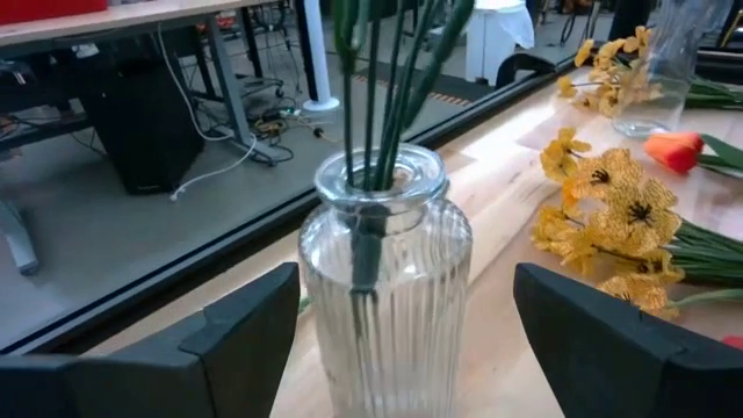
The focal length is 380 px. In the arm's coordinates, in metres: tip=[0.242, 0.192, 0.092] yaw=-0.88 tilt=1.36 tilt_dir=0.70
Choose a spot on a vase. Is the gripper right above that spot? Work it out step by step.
Vase: pixel (386, 239)
Where the gripper would land: (409, 277)
Error right in the image ≈ -0.006 m
Error up in the image ≈ -0.006 m (as if seen from straight overhead; perspective puts the point's pixel above the landing spot)
Image right, in the arm's axes = (cos(yaw), sin(yaw)) = (cos(-0.88), sin(-0.88)) = (0.637, -0.771)
Image up, in the arm's axes = (-sin(yaw), cos(yaw)) = (0.771, 0.637)
Move = error right * image right + error up * image up = -0.006 * (0.637, -0.771) + (-0.006) * (0.771, 0.637) = (-0.008, 0.001) m
New position = tip + move = (0.242, 0.192) + (-0.008, 0.001) = (0.234, 0.193) m
Distance to move = sqrt((-0.008)^2 + 0.001^2) = 0.008 m
Lined up (within 0.02 m)? 0.008 < 0.02, so yes
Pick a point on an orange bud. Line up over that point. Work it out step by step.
Orange bud: pixel (671, 152)
Where the gripper would land: (409, 277)
Error right in the image ≈ 0.244 m
Error up in the image ≈ 0.218 m
Image right, in the arm's axes = (cos(yaw), sin(yaw)) = (cos(-0.88), sin(-0.88)) = (0.637, -0.771)
Image up, in the arm's axes = (-sin(yaw), cos(yaw)) = (0.771, 0.637)
Move = error right * image right + error up * image up = 0.244 * (0.637, -0.771) + 0.218 * (0.771, 0.637) = (0.324, -0.049) m
New position = tip + move = (0.242, 0.192) + (0.324, -0.049) = (0.566, 0.143) m
Distance to move = sqrt(0.324^2 + (-0.049)^2) = 0.328 m
Already lined up (within 0.02 m)? 0.328 >= 0.02, so no
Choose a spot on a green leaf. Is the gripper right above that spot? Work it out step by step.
Green leaf: pixel (723, 150)
Where the gripper would land: (409, 277)
Error right in the image ≈ 0.275 m
Error up in the image ≈ 0.204 m
Image right, in the arm's axes = (cos(yaw), sin(yaw)) = (cos(-0.88), sin(-0.88)) = (0.637, -0.771)
Image up, in the arm's axes = (-sin(yaw), cos(yaw)) = (0.771, 0.637)
Move = error right * image right + error up * image up = 0.275 * (0.637, -0.771) + 0.204 * (0.771, 0.637) = (0.332, -0.082) m
New position = tip + move = (0.242, 0.192) + (0.332, -0.082) = (0.574, 0.110) m
Distance to move = sqrt(0.332^2 + (-0.082)^2) = 0.342 m
Lined up (within 0.02 m)? 0.342 >= 0.02, so no
